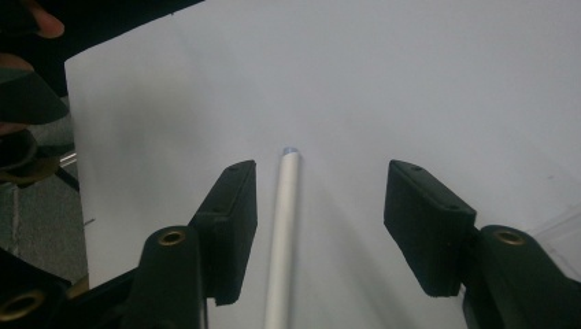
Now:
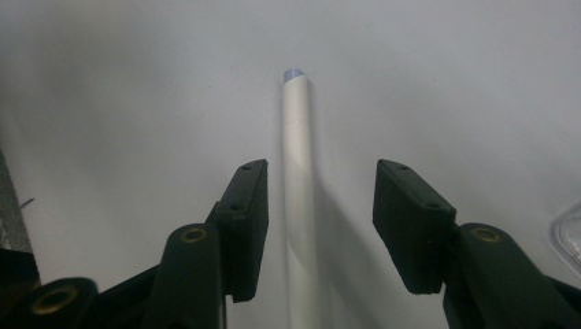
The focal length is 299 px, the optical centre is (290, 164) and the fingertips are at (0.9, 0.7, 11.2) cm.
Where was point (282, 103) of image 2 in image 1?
[280, 169]
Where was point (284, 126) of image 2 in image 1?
[278, 186]
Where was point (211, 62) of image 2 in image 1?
[234, 136]
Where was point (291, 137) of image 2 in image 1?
[282, 193]
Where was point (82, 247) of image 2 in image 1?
[123, 260]
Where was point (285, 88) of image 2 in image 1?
[283, 159]
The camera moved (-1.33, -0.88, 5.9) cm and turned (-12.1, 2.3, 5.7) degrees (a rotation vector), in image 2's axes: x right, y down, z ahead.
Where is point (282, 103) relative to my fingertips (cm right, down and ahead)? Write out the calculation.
In image 1: (280, 169)
Lens distortion: small
With the camera's turn undone = (280, 169) rotated by (12.1, -2.3, -5.7) degrees = (265, 107)
Shift in x = 265 - 282 = -17 px
Pixels from centre = 265 - 290 = -25 px
Depth = (focal length * move right - pixels from centre * move ahead) / shift = (299 * (-1.33) - (-25) * 5.9) / (-17) = (-397.67 - (-147.5)) / (-17) = -250.17 / (-17) = 14.7 cm
Right of the camera = (x - centre x) * depth / focal length = (282 - 290) * 14.7 / 299 = -0.4 cm
Down from the camera = (y - centre y) * depth / focal length = (103 - 164) * 14.7 / 299 = -3.0 cm
Offset = (right, down, depth) - fingertips = (-0.4, -3.0, 14.7) - (0.9, 0.7, 11.2) = (-1.3, -3.7, 3.5) cm
Between the fingers? no
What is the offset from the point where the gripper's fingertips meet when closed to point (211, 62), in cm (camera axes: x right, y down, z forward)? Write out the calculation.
In image 1: (234, 136)
Lens distortion: small, but the parallax is too slight for a reliable depth
Estimated depth ~ 16.8 cm
Right of the camera = (x - centre x) * depth / focal length = (211 - 290) * 16.8 / 299 = -4.4 cm
Down from the camera = (y - centre y) * depth / focal length = (62 - 164) * 16.8 / 299 = -5.7 cm
Offset = (right, down, depth) - fingertips = (-4.4, -5.7, 16.8) - (0.9, 0.7, 11.2) = (-5.3, -6.4, 5.6) cm
Between the fingers? no
